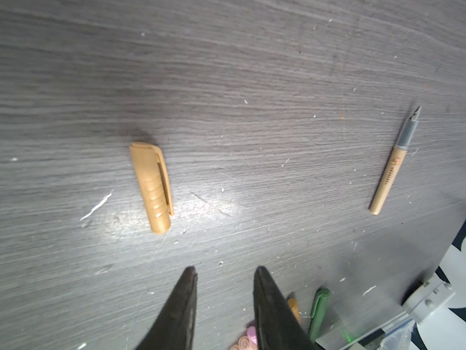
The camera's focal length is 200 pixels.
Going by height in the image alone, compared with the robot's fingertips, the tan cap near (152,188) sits higher.
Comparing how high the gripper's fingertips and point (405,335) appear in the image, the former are higher.
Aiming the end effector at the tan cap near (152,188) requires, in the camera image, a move up.
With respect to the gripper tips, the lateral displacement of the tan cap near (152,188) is 4.2 centimetres left.
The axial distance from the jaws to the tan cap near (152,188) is 4.2 centimetres.
